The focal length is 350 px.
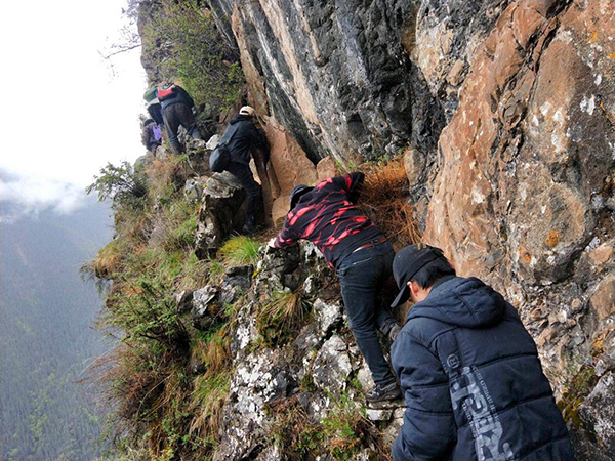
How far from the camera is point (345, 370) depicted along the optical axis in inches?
130

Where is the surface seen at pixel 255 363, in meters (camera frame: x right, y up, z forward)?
(-0.60, -1.54, 4.04)

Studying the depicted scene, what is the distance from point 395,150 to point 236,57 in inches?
247

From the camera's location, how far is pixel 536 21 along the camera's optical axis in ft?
6.25

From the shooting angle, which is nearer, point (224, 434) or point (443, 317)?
point (443, 317)

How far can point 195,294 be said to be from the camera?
208 inches

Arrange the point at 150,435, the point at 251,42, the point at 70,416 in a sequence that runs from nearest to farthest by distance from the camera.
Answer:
the point at 150,435
the point at 251,42
the point at 70,416

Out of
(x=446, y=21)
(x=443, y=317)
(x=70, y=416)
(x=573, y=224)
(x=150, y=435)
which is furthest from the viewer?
(x=70, y=416)

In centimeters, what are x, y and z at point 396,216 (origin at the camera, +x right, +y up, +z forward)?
(103, 16, 404)

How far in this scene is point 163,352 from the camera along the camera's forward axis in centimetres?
506

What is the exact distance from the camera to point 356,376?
10.6 feet

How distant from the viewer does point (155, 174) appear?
9.83m

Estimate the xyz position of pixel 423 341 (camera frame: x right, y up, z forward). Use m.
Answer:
(0.49, -0.46, 1.45)

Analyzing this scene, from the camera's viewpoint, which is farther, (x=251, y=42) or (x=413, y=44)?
(x=251, y=42)

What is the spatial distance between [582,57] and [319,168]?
4.48 metres

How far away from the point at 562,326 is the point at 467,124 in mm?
1493

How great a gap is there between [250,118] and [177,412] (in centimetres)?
502

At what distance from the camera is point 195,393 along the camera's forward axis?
15.3 ft

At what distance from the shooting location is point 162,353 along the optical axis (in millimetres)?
5062

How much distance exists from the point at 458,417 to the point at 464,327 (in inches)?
14.4

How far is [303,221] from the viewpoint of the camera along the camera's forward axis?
3469mm

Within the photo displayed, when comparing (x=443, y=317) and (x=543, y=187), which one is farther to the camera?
(x=543, y=187)

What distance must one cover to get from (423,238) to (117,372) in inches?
184
